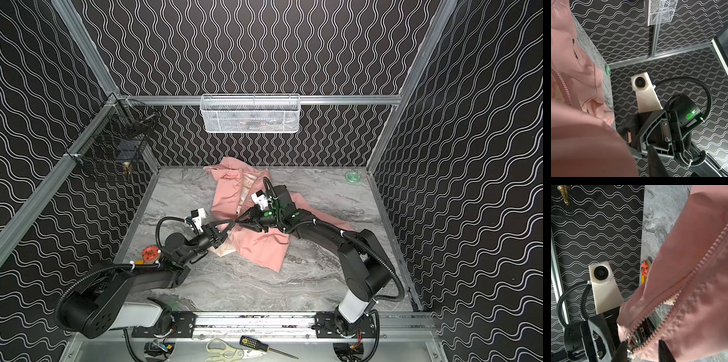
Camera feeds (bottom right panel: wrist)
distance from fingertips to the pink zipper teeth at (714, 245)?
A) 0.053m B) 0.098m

B

